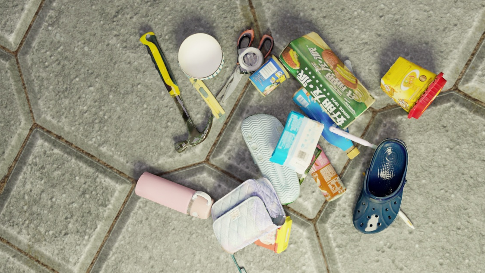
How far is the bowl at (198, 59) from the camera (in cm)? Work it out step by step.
Opposite edges: (201, 32), (201, 80)
Physical size parallel to the image plane ≈ 12.2 cm
Size in pixels = 80 - 32 = 48 px
Focal length ≈ 400 px
Depth = focal length · physical size / size in pixels = 400 · 12.2 / 48 = 101.7 cm
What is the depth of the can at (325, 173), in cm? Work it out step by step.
Opposite edges: (316, 146), (344, 192)
Physical size parallel to the image plane ≈ 13.6 cm
Size in pixels = √((344 - 316)² + (192 - 146)²) = 54 px
Depth = focal length · physical size / size in pixels = 400 · 13.6 / 54 = 100.7 cm
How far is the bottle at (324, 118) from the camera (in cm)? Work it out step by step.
Opposite edges: (296, 92), (353, 157)
Physical size parallel to the image plane ≈ 22.0 cm
Size in pixels = √((353 - 296)² + (157 - 92)²) = 86 px
Depth = focal length · physical size / size in pixels = 400 · 22.0 / 86 = 102.3 cm
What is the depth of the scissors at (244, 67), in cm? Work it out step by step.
Opposite edges: (252, 28), (223, 103)
Physical size parallel to the image plane ≈ 21.0 cm
Size in pixels = √((252 - 223)² + (103 - 28)²) = 80 px
Depth = focal length · physical size / size in pixels = 400 · 21.0 / 80 = 105.0 cm
